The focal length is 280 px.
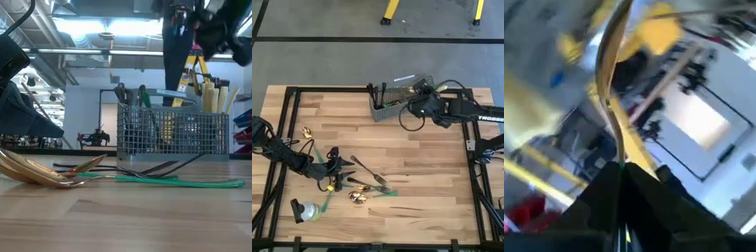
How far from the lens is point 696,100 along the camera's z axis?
11.251 feet

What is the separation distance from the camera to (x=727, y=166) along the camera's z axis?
3.511 m

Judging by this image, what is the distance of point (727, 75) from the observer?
11.207 feet

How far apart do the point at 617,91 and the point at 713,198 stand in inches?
70.41

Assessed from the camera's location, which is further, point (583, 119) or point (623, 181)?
point (583, 119)

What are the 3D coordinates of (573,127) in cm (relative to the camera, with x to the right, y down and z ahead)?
(-68.5, 2.1, 334.7)

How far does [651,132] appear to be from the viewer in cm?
343.6

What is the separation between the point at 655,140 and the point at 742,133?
1.012 meters

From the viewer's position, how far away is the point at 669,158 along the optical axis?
3471 mm

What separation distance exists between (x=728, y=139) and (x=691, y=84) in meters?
0.789

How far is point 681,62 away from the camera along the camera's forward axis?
305.9cm

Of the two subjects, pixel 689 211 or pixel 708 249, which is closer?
pixel 708 249

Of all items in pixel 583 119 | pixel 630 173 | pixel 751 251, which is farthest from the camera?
pixel 583 119

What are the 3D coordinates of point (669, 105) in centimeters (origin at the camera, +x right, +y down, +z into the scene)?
(45.7, -23.5, 341.8)

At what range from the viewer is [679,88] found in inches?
135.05

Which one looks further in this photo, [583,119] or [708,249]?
[583,119]

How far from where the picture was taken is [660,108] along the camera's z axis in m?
3.409

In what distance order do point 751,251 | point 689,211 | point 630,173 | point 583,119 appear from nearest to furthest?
point 751,251, point 689,211, point 630,173, point 583,119

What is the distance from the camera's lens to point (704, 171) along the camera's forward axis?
349.9 centimetres

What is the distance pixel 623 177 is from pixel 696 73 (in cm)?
346.7

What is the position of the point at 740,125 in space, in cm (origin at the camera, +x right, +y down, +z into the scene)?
(128.2, -0.9, 347.2)

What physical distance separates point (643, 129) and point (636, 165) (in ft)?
10.927
